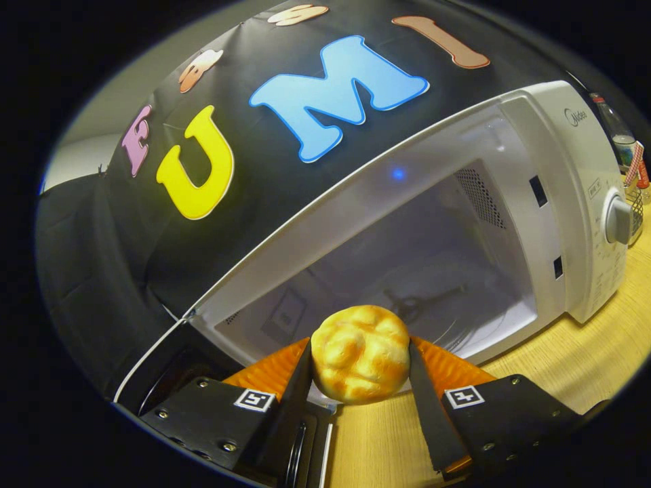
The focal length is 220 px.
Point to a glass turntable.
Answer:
(442, 311)

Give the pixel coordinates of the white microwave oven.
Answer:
[571, 176]

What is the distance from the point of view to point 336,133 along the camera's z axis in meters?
0.42

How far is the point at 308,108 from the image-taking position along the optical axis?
0.41 m

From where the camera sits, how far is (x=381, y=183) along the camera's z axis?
0.345 feet

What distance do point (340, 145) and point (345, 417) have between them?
54.9 cm

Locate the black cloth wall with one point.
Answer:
(110,257)

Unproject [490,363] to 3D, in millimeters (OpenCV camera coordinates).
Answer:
(163, 142, 147)

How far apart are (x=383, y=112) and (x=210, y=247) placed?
58.2cm

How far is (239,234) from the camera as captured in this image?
0.55 metres

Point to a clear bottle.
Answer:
(615,131)

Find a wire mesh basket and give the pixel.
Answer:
(635,214)

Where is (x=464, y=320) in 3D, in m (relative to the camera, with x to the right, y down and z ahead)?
(0.146, 0.094, 0.190)

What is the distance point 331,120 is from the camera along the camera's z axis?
411 millimetres

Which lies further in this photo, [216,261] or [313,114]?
[216,261]

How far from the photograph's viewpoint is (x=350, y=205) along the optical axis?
0.370 ft

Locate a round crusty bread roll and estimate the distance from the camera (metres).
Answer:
[361, 353], 0.104 metres

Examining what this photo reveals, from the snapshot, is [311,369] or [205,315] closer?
[311,369]

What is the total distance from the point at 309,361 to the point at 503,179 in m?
0.17

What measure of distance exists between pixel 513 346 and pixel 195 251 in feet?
2.43

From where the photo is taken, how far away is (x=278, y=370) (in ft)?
0.30

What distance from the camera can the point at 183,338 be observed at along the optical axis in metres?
0.15

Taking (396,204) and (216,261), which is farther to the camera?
(216,261)
